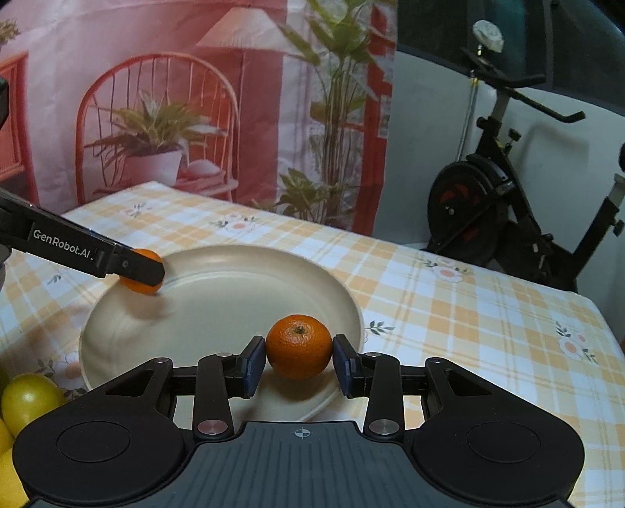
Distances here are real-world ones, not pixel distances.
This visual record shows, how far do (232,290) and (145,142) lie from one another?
1.764ft

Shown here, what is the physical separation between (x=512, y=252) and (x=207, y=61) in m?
1.137

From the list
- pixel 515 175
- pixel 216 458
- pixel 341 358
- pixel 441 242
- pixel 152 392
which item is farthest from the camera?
pixel 441 242

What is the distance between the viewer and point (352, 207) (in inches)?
36.58

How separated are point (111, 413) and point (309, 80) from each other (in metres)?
0.817

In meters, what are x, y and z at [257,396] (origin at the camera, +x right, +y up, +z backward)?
(-0.024, -0.072, -0.159)

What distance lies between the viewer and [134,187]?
0.545 metres

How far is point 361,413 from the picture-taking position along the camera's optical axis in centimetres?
15.4

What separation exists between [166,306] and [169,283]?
0.027 metres

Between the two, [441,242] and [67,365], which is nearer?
[67,365]

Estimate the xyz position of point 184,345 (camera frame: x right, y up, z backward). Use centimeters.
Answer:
(-8.0, -5.0, -18.9)

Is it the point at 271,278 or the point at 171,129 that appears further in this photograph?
the point at 171,129

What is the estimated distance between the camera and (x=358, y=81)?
710mm

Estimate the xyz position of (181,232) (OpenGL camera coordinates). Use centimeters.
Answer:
(-15.3, 5.3, -35.6)

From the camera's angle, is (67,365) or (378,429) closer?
(378,429)

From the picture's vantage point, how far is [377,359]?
0.311 ft

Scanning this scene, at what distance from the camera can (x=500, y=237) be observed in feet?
3.059

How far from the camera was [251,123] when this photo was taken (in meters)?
0.660

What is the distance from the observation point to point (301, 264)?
249 millimetres

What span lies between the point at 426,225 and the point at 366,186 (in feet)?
2.325

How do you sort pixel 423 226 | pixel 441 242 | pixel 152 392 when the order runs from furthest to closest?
pixel 423 226 > pixel 441 242 > pixel 152 392

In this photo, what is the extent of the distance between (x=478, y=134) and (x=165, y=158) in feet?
4.683

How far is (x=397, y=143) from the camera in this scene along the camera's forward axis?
1240mm
